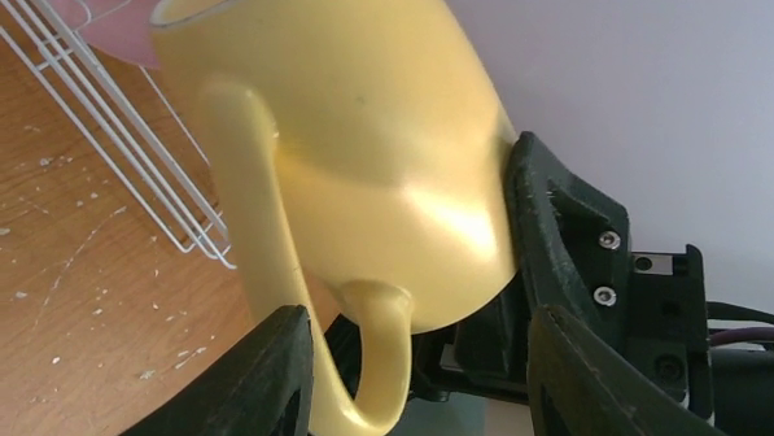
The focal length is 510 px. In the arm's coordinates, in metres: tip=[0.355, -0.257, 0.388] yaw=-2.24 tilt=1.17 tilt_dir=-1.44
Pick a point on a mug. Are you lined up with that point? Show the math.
Mug: at (355, 134)
Going straight down, the gripper lands: left of the image
Error right in the image ≈ -0.005 m (measured in the arm's xy plane; from this camera angle, the point appears right of the landing spot)
Error up in the image ≈ 0.040 m
Image right, in the arm's axes = (cos(yaw), sin(yaw)) = (cos(-2.24), sin(-2.24)) = (-0.620, -0.784)
Image up, in the arm's axes = (-sin(yaw), cos(yaw)) = (0.784, -0.620)
Move = error right × image right + error up × image up = -0.005 × (-0.620, -0.784) + 0.040 × (0.784, -0.620) = (0.034, -0.021) m
Target = tip + move = (0.355, -0.257) + (0.034, -0.021) = (0.389, -0.278) m
Length of the move = √(0.034² + (-0.021)²) = 0.040 m
Lined up (within 0.02 m)? 0.040 ≥ 0.02, so no
